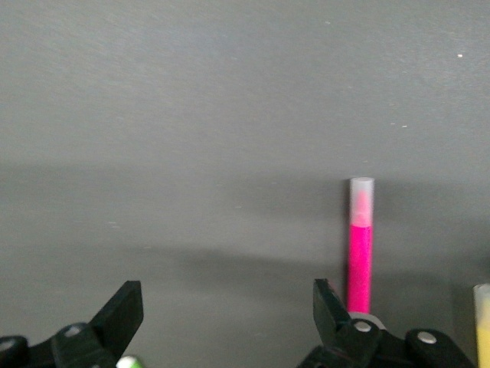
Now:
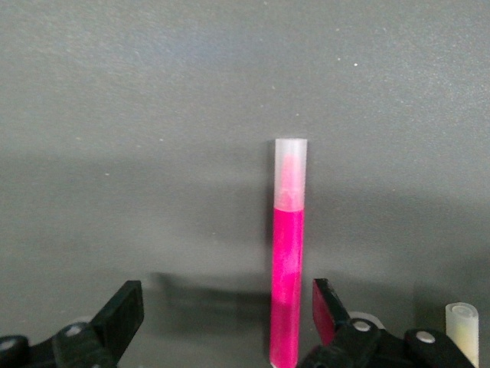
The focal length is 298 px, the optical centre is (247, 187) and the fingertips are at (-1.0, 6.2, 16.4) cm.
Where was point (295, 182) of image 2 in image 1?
[366, 208]
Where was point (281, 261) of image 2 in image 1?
[355, 260]
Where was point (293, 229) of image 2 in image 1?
[365, 238]
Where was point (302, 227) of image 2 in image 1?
[372, 236]
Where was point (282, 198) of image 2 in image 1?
[356, 218]
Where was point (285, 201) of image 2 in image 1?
[359, 220]
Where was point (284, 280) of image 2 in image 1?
[360, 273]
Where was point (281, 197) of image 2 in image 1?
[356, 217]
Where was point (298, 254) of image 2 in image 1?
[368, 254]
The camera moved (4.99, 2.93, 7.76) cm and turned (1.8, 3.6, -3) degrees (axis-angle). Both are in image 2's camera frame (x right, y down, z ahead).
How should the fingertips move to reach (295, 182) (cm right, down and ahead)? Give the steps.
In image 1: (366, 208)
Lens distortion: small
With the camera's turn undone = (366, 208) rotated by (-1.8, -3.6, 3) degrees = (344, 222)
Shift in x = 344 − 295 = 49 px
Pixels from centre = 344 − 247 = 97 px
Depth = (focal length × move right − pixels from centre × move ahead) ÷ shift = (298 × 4.99 − 97 × 7.76) ÷ 49 = (1487.02 − 752.72) ÷ 49 = 734.3 ÷ 49 = 15.0 cm
Right of the camera = (x − centre x) × depth ÷ focal length = (295 − 247) × 15.0 ÷ 298 = 2.4 cm
Down from the camera = (y − centre y) × depth ÷ focal length = (182 − 187) × 15.0 ÷ 298 = -0.3 cm
Offset = (right, down, depth) − fingertips = (2.4, -0.3, 15.0) − (-1.0, 6.2, 16.4) = (3.4, -6.5, -1.4) cm
Between the fingers? no
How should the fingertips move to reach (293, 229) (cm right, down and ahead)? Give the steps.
In image 1: (365, 238)
Lens distortion: small
With the camera's turn undone = (365, 238) rotated by (-1.8, -3.6, 3) degrees = (341, 252)
Shift in x = 341 − 293 = 48 px
Pixels from centre = 341 − 247 = 94 px
Depth = (focal length × move right − pixels from centre × move ahead) ÷ shift = (298 × 4.99 − 94 × 7.76) ÷ 48 = (1487.02 − 729.44) ÷ 48 = 757.58 ÷ 48 = 15.8 cm
Right of the camera = (x − centre x) × depth ÷ focal length = (293 − 247) × 15.8 ÷ 298 = 2.4 cm
Down from the camera = (y − centre y) × depth ÷ focal length = (229 − 187) × 15.8 ÷ 298 = 2.2 cm
Offset = (right, down, depth) − fingertips = (2.4, 2.2, 15.8) − (-1.0, 6.2, 16.4) = (3.4, -4.0, -0.6) cm
Between the fingers? no
